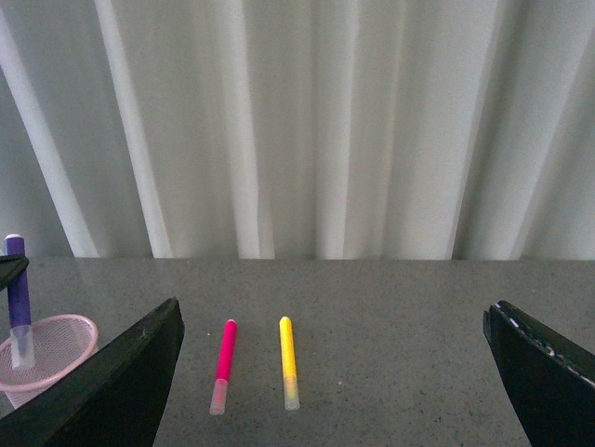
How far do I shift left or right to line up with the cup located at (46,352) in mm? It comes to 266 millimeters to the left.
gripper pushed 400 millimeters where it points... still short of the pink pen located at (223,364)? no
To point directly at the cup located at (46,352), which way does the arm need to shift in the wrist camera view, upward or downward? Down from the camera's view.
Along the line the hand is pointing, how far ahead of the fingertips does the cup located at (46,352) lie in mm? Estimated 185 millimeters.
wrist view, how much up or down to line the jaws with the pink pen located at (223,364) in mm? The pink pen located at (223,364) is 293 millimeters down.
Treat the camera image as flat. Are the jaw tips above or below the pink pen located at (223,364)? The jaw tips appear above the pink pen located at (223,364) in the camera image.
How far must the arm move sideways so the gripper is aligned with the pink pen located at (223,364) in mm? Best guess: 98 millimeters to the left.
